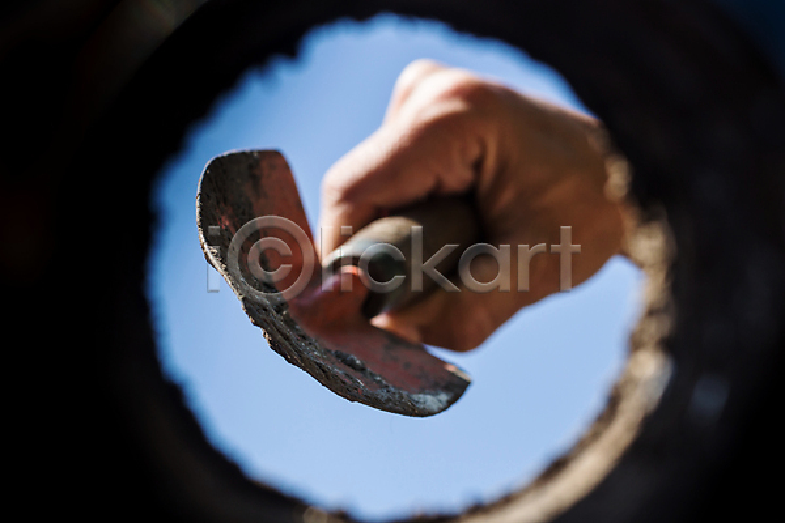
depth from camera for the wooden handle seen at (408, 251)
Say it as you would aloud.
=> Eighteen centimetres.
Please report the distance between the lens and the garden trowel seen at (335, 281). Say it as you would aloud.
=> Sixteen centimetres.
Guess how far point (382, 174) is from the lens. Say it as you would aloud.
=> Twenty-one centimetres.
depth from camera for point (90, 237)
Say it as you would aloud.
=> Twenty-four centimetres.
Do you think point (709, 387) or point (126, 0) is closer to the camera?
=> Point (126, 0).
